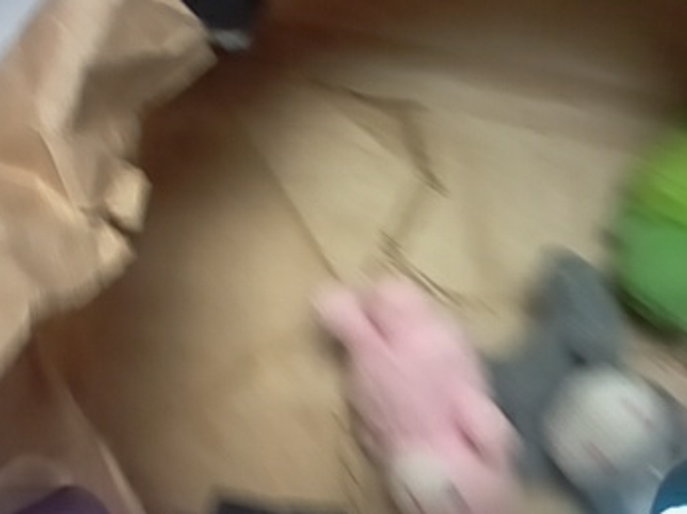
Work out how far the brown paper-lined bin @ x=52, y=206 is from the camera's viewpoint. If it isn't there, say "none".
About 137 millimetres from the camera.
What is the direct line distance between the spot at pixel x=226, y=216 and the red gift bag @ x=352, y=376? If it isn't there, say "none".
none
